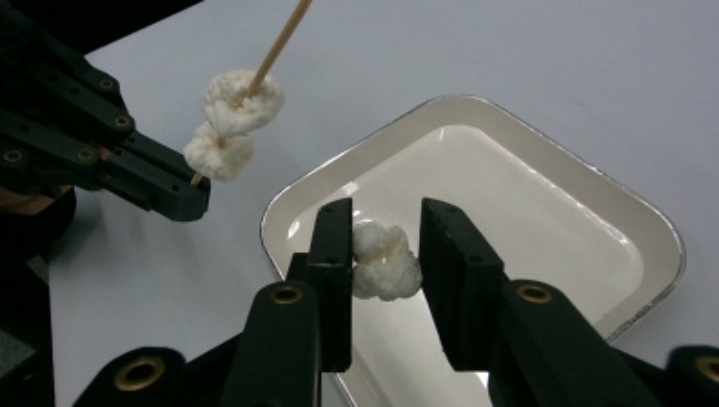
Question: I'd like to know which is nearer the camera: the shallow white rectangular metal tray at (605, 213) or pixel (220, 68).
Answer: The shallow white rectangular metal tray at (605, 213).

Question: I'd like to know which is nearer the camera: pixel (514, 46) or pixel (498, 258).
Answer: Pixel (498, 258).

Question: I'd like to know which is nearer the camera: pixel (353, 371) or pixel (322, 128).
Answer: Pixel (353, 371).

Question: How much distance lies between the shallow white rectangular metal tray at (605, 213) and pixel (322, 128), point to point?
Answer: Approximately 0.175 metres.

